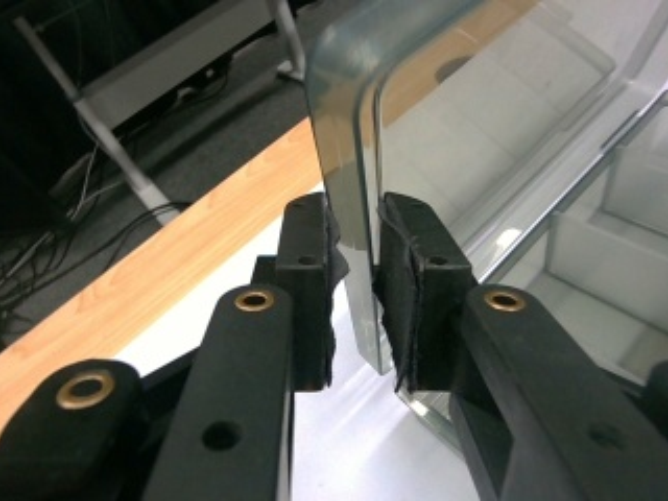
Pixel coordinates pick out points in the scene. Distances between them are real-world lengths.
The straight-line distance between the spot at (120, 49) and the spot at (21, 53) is 0.32 m.
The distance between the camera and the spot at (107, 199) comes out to 1.60 m.
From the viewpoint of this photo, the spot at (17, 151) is 1.54 m away.
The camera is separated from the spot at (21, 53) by 1.40 m.
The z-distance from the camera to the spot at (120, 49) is 1.39 m.
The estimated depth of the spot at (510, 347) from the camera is 0.06 m.
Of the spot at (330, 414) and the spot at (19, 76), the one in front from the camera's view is the spot at (330, 414).
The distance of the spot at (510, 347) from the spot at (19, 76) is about 1.84 m.
